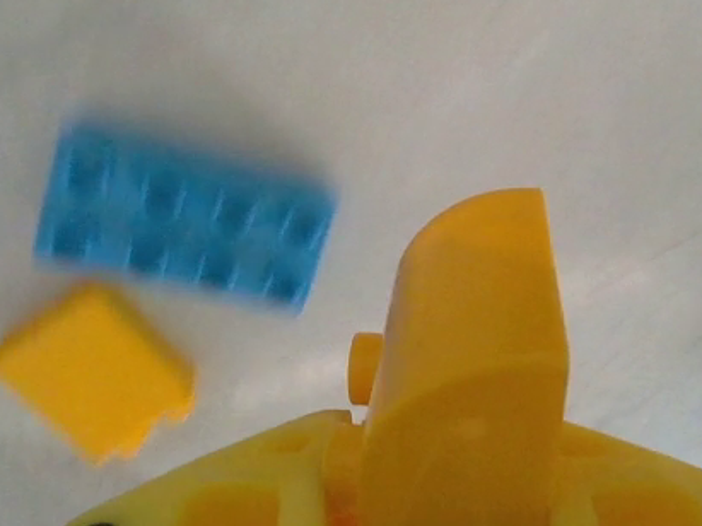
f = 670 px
(1) Where along the depth axis is the blue lego @ (135, 207), counting from the camera, in millimeters?
Solution: Somewhere near 150 millimeters.
(2) Can the hand, opened 17 millimeters, get around the small yellow lego @ (89, 364)?
Solution: no
